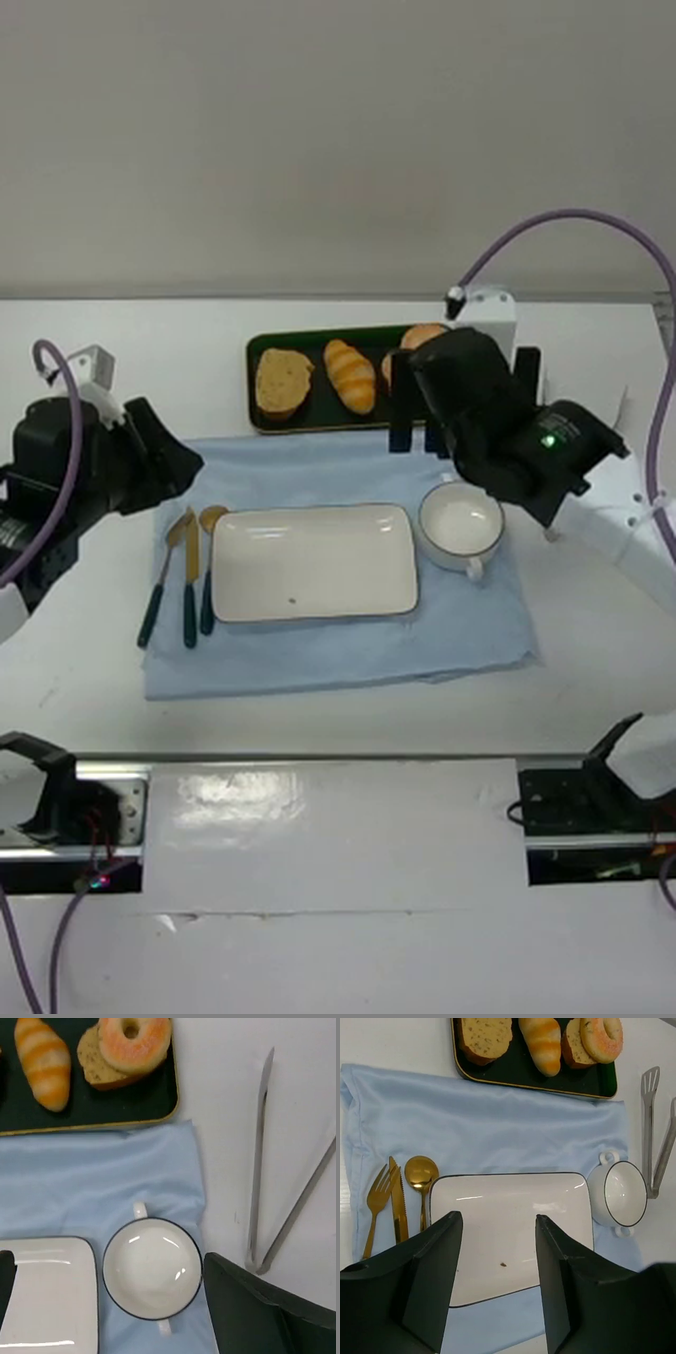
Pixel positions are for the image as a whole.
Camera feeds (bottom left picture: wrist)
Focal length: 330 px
Width of the bowl at (153, 1267) please. Report lengths in meters. A rough figure will do.
roughly 0.11 m

How far apart, point to point, are the dark tray at (55, 1118) and the bread at (43, 1062)? Report lengths in meters. A rough figure will do.
Looks like 0.07 m.

